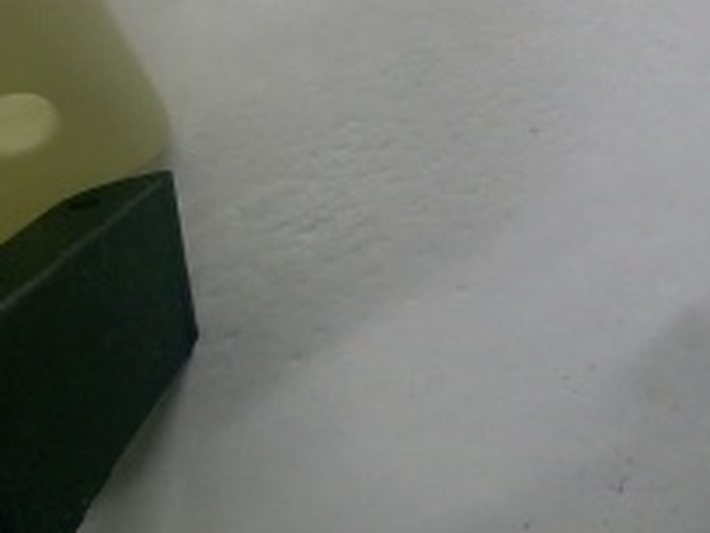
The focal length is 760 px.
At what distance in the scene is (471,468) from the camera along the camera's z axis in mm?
91

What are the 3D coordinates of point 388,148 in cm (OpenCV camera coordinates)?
(0.5, -1.7, 10.9)

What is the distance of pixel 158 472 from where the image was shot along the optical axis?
0.097 meters

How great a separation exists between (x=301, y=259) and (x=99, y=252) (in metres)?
0.031

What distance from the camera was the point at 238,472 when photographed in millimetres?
96

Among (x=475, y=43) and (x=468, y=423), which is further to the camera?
(x=475, y=43)

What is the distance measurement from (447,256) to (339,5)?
0.151 ft

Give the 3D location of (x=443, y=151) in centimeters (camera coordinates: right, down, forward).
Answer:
(1.3, -1.6, 10.7)

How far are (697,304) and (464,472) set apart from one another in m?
0.037

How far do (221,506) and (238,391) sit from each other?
14 mm

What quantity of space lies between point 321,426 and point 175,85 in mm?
56

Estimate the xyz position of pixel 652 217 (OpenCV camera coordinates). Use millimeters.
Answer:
(41, -7, 98)

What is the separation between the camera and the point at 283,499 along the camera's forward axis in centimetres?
9.3

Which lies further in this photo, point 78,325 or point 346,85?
point 346,85

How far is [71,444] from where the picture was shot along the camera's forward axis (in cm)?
7.5

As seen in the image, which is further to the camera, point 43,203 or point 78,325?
point 43,203

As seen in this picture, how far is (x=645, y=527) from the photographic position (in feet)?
0.278

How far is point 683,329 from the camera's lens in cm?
9.2

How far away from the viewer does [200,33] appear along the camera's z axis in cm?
12.1

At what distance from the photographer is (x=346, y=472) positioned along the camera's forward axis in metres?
0.093

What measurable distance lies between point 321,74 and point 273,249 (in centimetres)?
2.8
